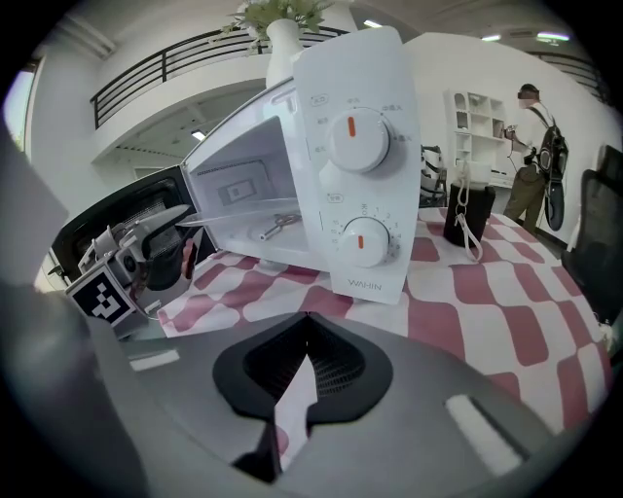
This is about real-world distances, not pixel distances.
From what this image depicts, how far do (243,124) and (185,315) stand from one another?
1.000ft

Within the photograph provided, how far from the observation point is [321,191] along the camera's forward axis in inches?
4.49

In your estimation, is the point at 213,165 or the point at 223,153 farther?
the point at 213,165

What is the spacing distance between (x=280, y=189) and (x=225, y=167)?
19.7 centimetres

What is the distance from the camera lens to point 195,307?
0.669 ft

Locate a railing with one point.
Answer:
[166,63]

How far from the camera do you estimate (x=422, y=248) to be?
0.234 meters

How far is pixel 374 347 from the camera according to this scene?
0.061 metres

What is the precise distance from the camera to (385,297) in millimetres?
140

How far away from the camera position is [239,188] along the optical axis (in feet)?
1.330

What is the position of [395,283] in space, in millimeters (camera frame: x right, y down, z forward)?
(80, 38, 126)

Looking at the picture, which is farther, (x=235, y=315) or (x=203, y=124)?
(x=203, y=124)

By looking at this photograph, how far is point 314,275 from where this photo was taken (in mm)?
230

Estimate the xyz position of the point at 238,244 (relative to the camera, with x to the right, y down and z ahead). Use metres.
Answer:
(-0.158, 0.002, 0.297)

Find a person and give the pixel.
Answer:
(534,147)

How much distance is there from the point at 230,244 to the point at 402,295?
34.5 centimetres

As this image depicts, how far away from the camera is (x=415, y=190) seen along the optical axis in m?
0.081

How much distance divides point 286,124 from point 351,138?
0.093 meters
